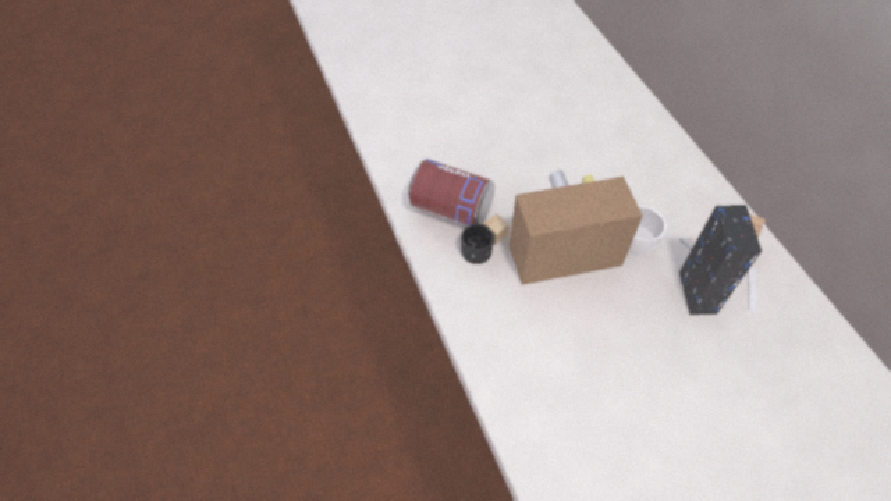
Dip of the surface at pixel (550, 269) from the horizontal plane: 90°
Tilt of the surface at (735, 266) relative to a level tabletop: 90°
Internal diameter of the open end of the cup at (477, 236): 41 mm
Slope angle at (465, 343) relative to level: 0°
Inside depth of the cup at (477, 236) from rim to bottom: 34 mm
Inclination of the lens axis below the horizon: 56°
